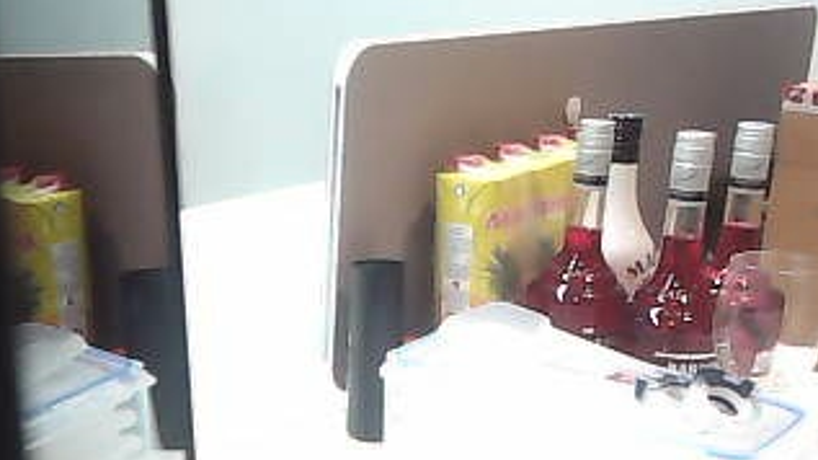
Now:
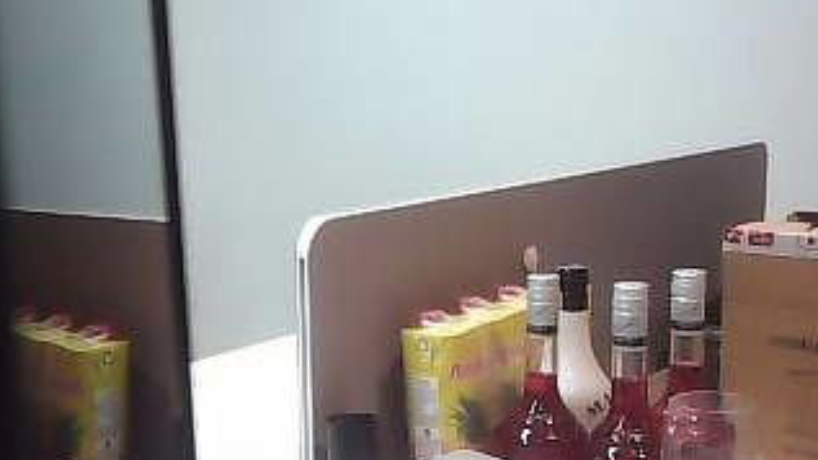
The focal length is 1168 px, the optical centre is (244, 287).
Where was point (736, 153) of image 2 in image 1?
[785, 14]
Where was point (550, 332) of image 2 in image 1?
[599, 183]
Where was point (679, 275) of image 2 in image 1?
[746, 127]
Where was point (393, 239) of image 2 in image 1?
[435, 73]
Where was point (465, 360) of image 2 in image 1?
[503, 209]
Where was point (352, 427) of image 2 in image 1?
[377, 273]
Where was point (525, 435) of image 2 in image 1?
[561, 291]
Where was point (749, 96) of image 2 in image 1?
out of view
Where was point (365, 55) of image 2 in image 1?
out of view
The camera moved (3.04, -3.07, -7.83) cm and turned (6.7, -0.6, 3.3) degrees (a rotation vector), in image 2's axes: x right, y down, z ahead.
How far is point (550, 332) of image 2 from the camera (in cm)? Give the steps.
In image 1: (599, 183)
Lens distortion: small
With the camera's turn undone = (599, 183) rotated by (-6.7, 0.6, -3.3) degrees = (608, 299)
Shift in x = 608 - 550 = 58 px
Pixels from centre = 608 - 244 = 364 px
Depth = (focal length * move right - pixels from centre * move ahead) / shift = (1168 * 3.04 - 364 * (-7.83)) / 58 = (3550.72 - (-2850.12)) / 58 = 6400.84 / 58 = 110.4 cm
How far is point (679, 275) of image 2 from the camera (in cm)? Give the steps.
In image 1: (746, 127)
Lens distortion: small
With the camera's turn undone = (746, 127) rotated by (-6.7, 0.6, -3.3) degrees = (749, 235)
Shift in x = 749 - 679 = 70 px
Pixels from centre = 749 - 244 = 505 px
Depth = (focal length * move right - pixels from centre * move ahead) / shift = (1168 * 3.04 - 505 * (-7.83)) / 70 = (3550.72 - (-3954.15)) / 70 = 7504.87 / 70 = 107.2 cm
